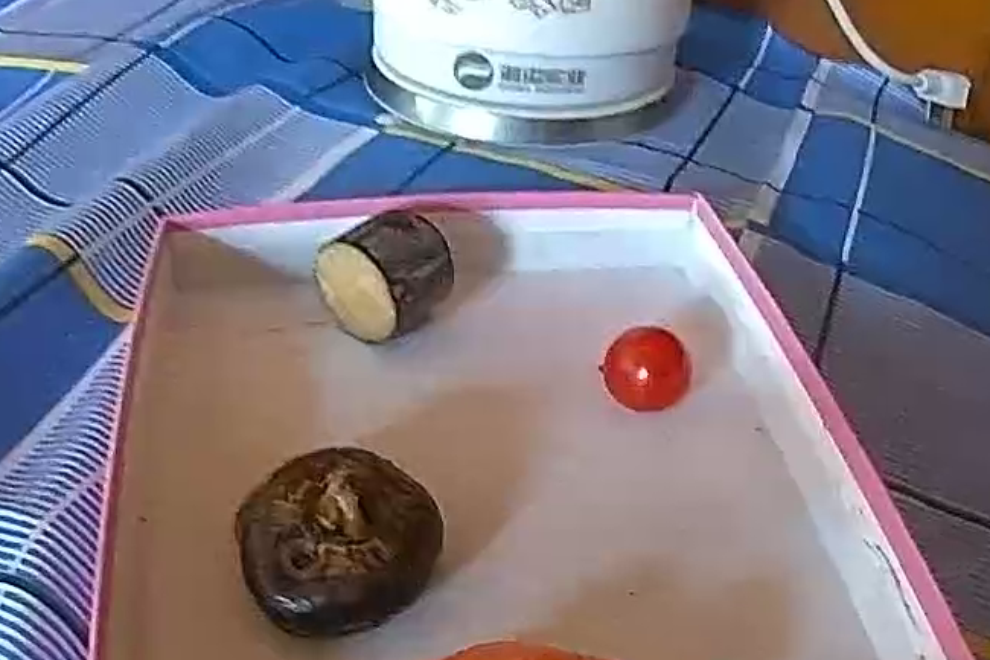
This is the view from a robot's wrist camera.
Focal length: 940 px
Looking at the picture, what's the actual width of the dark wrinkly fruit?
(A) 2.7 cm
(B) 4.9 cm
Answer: B
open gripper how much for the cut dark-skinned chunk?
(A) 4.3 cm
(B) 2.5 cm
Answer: A
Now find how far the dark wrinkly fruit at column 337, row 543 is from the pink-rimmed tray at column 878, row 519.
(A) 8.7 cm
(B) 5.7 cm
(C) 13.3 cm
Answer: C
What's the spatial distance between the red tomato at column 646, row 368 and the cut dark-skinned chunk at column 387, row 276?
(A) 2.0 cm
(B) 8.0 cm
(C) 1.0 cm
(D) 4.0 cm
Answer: B
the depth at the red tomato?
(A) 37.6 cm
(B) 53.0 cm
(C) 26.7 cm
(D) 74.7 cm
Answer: C
